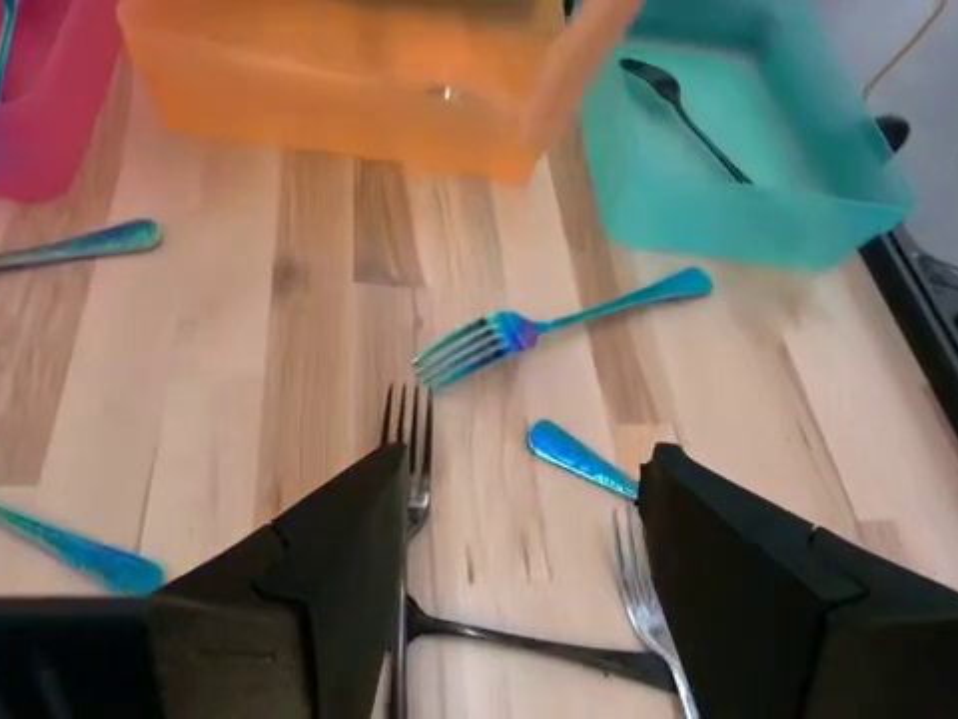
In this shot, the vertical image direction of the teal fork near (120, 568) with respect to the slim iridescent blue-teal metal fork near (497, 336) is down.
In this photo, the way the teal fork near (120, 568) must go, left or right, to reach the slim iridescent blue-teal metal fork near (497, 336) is right.
